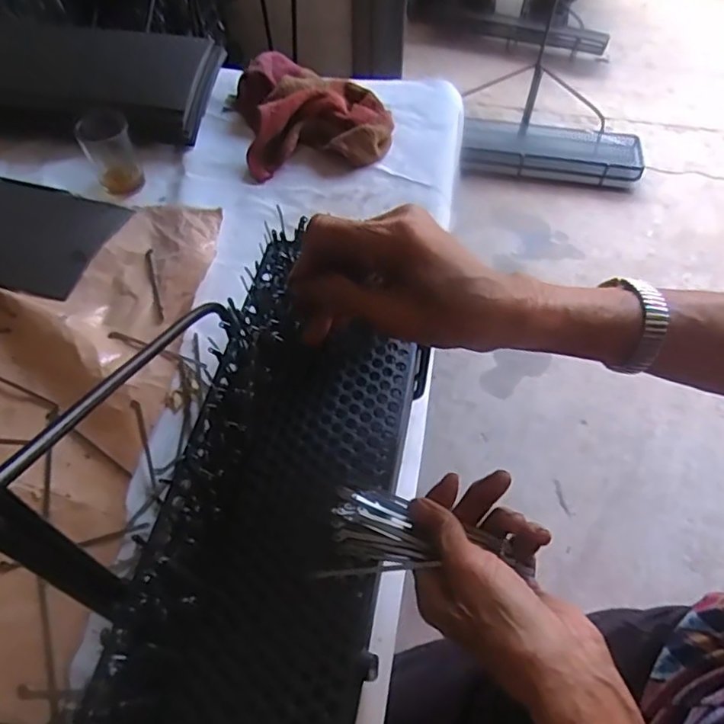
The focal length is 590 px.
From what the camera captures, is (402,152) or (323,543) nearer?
(323,543)

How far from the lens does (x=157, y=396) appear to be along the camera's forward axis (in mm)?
509

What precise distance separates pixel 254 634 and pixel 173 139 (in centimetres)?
60.2

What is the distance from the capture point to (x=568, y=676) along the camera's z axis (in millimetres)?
267

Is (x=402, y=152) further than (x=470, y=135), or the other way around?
(x=470, y=135)

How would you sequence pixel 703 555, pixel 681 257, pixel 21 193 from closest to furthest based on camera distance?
pixel 21 193, pixel 703 555, pixel 681 257

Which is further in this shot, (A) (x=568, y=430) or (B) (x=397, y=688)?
(A) (x=568, y=430)

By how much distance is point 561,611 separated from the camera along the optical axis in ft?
0.996

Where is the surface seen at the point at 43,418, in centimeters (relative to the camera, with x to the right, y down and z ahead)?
(-27.8, 4.9, 51.6)

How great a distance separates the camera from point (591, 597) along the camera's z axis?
1045 millimetres

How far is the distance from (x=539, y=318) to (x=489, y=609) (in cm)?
16.0

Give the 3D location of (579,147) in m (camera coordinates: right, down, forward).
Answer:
(0.647, -0.638, 1.762)

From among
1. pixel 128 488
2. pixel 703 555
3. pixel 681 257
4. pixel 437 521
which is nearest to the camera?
pixel 437 521

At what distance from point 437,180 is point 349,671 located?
1.782 feet

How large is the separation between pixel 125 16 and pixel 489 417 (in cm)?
104.8

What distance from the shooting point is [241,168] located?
0.709 m

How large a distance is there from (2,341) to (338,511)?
0.386m

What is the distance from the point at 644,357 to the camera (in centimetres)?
37.3

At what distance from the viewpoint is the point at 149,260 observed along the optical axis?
617 millimetres

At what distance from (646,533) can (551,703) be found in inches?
38.24

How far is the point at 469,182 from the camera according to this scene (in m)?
1.599

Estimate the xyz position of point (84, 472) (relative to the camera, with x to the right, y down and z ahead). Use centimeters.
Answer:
(-22.5, 8.9, 48.1)

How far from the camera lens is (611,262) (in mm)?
1566
